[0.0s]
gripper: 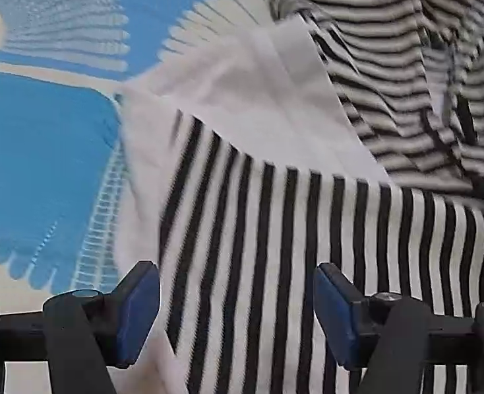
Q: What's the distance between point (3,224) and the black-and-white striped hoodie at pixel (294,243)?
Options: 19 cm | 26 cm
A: 19 cm
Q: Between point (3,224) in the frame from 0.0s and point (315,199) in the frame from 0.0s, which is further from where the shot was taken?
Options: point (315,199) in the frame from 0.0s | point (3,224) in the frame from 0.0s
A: point (315,199) in the frame from 0.0s
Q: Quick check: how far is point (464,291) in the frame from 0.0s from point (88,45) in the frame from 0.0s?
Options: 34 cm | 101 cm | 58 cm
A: 34 cm
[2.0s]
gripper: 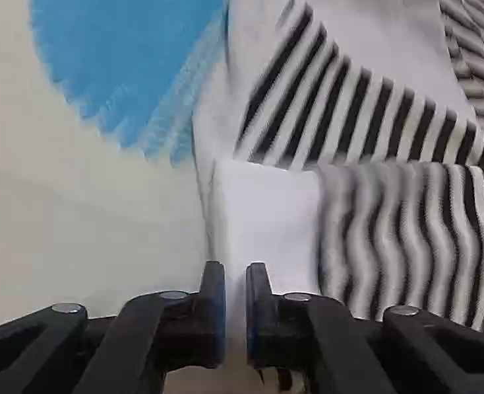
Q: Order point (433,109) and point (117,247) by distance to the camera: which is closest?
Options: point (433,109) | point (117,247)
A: point (117,247)
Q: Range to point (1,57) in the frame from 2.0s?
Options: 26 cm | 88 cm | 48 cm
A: 26 cm
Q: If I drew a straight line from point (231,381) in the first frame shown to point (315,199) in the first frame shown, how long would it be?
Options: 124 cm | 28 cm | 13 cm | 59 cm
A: 13 cm
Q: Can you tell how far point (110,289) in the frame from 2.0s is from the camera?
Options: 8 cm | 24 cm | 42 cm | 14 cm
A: 24 cm
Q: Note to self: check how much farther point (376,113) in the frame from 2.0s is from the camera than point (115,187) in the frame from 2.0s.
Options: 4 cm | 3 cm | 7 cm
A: 4 cm
